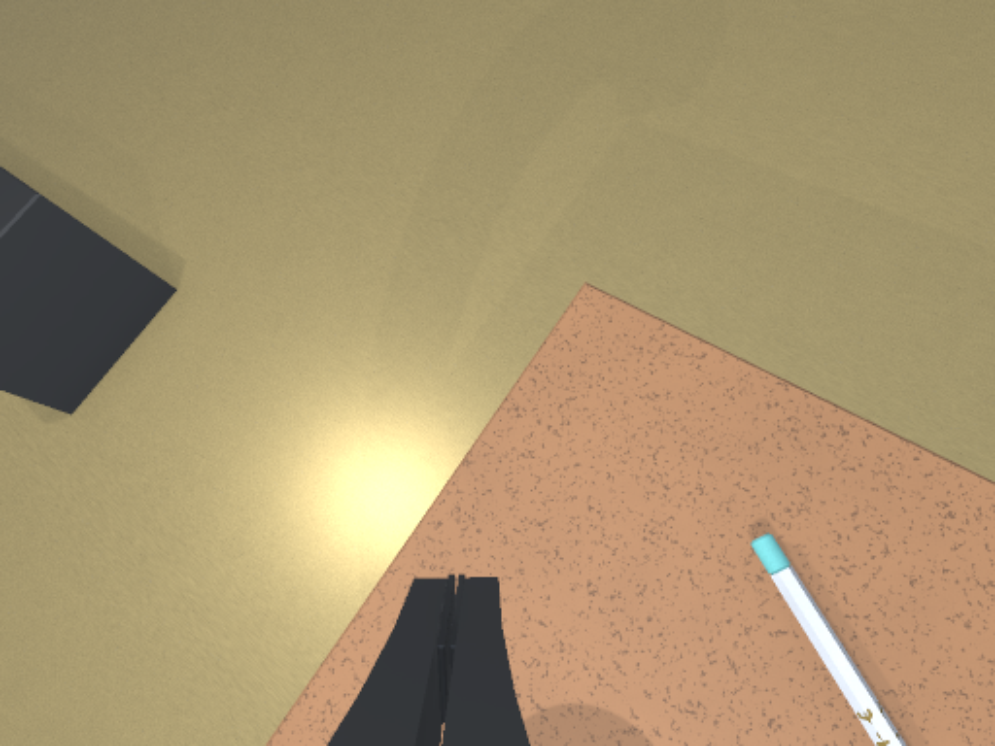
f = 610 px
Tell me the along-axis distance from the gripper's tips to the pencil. 92 mm
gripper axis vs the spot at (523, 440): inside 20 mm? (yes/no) no
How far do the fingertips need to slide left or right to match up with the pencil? right 126 mm
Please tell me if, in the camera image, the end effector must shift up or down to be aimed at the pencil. down
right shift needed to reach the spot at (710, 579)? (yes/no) yes
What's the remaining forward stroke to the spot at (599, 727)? 93 mm
